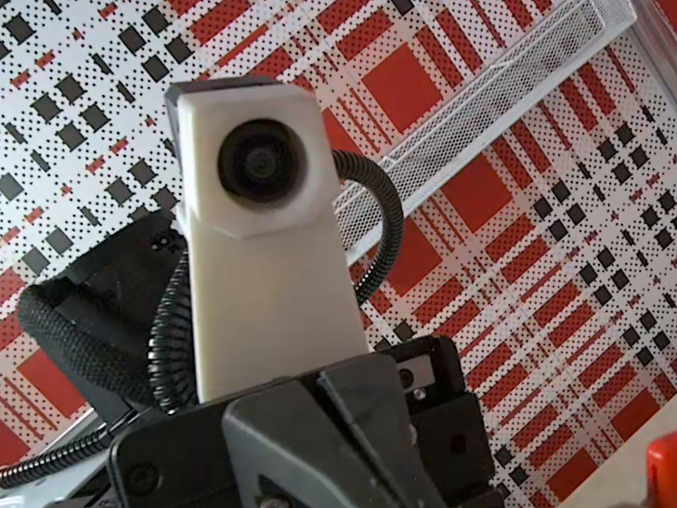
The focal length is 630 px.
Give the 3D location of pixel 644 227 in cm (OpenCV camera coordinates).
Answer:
(40.2, -3.4, 75.6)

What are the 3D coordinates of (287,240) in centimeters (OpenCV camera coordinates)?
(-1.2, -0.3, 18.1)

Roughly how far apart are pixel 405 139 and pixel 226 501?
2.015ft

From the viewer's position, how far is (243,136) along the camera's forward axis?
0.543 ft

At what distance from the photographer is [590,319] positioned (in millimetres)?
763

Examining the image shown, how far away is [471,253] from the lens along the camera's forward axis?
2.498 ft

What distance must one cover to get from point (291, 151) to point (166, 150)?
2.039 ft

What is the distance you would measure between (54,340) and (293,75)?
54.4 centimetres

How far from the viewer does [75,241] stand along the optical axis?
0.77 m

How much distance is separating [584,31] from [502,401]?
426 mm

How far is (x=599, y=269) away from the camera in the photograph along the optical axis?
76.0cm

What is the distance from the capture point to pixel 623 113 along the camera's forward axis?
2.462 ft

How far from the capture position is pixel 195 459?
0.549 feet

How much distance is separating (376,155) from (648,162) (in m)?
0.35

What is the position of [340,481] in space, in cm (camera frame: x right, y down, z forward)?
(0.1, 4.4, 13.0)

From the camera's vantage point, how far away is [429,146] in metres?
0.71

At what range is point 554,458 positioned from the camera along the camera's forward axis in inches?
30.42
